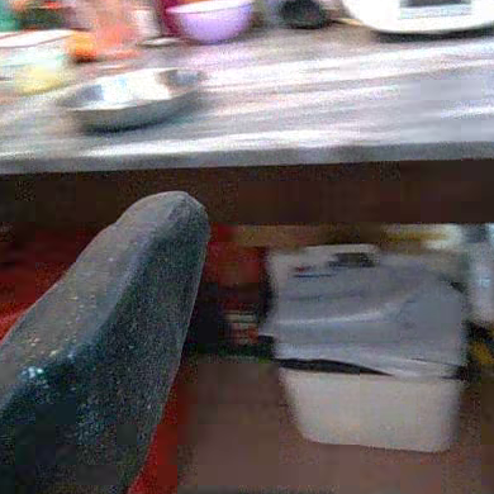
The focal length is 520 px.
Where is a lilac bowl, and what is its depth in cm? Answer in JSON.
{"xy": [215, 20], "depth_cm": 90.4}
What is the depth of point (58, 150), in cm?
50.0
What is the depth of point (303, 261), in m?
1.062
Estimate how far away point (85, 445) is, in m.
0.060
